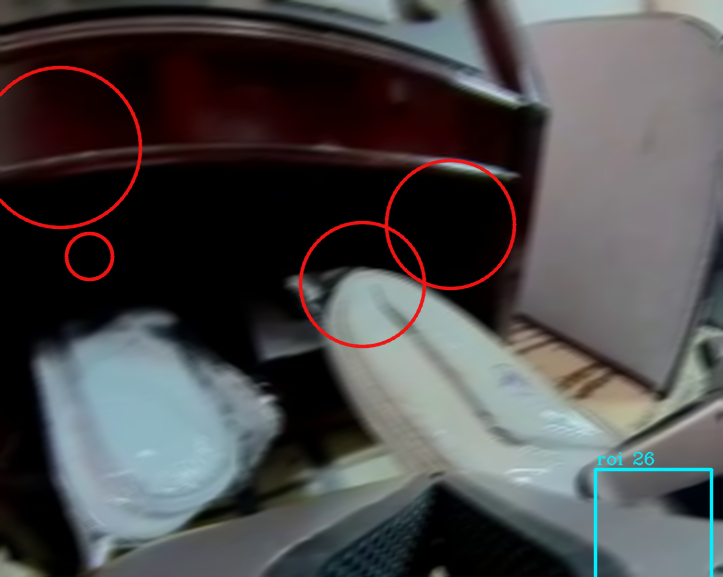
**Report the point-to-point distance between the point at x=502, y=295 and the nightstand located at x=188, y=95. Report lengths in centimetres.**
28.7 centimeters

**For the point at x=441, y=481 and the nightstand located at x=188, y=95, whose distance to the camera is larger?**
the nightstand located at x=188, y=95

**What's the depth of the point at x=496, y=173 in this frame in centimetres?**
24.5 centimeters

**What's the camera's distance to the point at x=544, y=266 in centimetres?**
60.6 centimeters

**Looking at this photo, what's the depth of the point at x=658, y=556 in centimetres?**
3.2 centimeters

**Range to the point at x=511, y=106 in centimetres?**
23.1 centimeters

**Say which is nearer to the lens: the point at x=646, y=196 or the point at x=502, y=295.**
the point at x=502, y=295

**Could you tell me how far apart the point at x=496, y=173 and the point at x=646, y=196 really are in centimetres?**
37.1 centimeters

